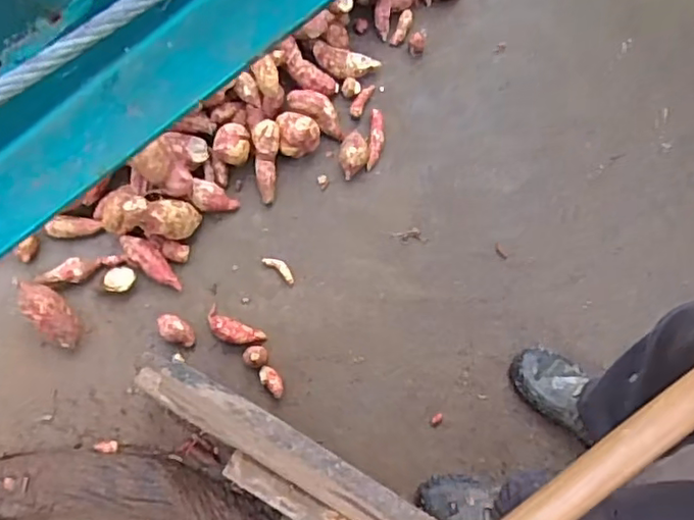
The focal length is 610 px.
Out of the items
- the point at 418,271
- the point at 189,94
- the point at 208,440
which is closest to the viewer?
the point at 189,94

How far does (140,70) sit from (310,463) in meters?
0.739

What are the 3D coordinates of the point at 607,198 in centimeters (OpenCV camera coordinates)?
(63.3, -15.3, 146.4)

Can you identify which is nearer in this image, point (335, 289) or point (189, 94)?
point (189, 94)

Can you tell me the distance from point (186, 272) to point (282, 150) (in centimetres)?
34.0

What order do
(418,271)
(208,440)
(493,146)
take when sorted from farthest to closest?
(493,146), (418,271), (208,440)

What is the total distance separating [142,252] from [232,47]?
3.660ft

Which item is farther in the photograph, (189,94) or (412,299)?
(412,299)

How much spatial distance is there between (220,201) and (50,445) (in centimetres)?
57.1

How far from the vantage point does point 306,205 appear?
1390 mm

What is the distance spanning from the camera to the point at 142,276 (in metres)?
1.293

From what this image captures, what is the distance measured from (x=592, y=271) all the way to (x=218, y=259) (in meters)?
0.830

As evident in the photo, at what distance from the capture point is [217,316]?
4.198ft

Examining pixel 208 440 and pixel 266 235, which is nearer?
pixel 208 440

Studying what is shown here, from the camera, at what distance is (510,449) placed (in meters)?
1.239

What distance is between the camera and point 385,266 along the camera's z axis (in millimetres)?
1342

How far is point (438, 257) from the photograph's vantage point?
4.440 ft

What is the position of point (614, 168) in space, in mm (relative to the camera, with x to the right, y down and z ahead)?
(664, -229, 1488)

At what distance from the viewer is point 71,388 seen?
1244mm

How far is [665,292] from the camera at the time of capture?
136.1cm

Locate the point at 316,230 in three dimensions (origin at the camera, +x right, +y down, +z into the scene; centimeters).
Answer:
(-6.7, -6.9, 137.6)

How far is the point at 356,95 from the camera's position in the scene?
148.2 cm

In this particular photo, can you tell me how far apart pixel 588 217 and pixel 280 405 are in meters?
0.826
